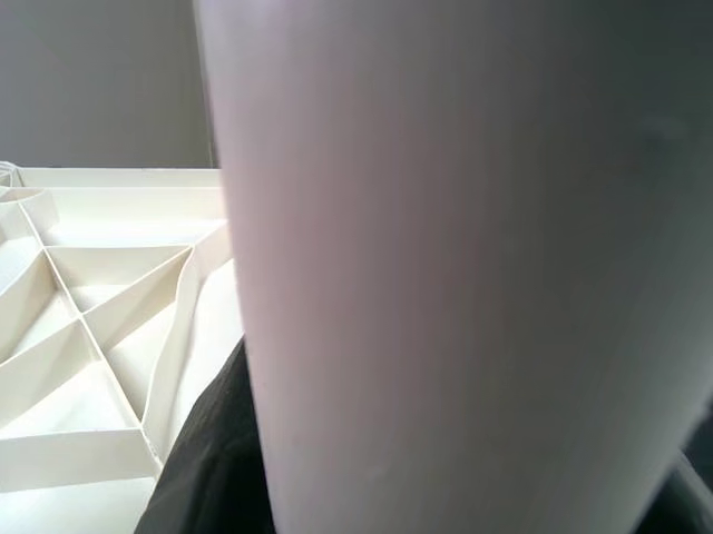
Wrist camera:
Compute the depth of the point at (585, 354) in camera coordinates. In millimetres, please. Roughly 54 mm.
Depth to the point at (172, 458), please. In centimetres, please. Roughly 6.8 cm.
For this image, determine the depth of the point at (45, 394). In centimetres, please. Roughly 20.5 cm.
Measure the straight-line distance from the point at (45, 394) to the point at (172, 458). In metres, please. Roughly 0.182 m.
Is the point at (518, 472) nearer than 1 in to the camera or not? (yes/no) No.
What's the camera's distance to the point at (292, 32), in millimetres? Roughly 47 mm.
